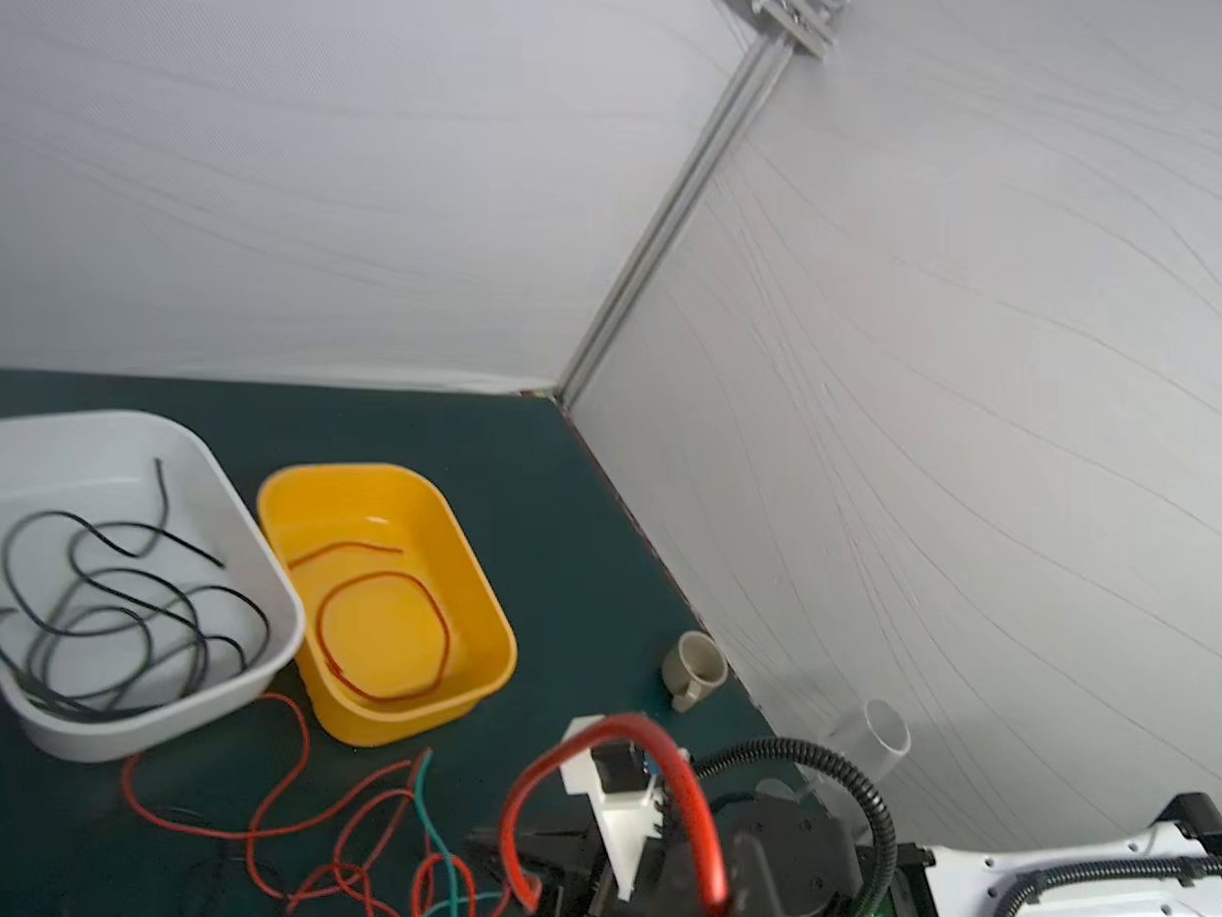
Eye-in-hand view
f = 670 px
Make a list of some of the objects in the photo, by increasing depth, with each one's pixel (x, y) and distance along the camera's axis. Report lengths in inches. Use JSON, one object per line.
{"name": "yellow plastic bin", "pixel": [407, 633], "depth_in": 24.4}
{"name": "white plastic cup", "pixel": [873, 737], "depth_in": 25.0}
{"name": "beige mug", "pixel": [694, 667], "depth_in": 30.7}

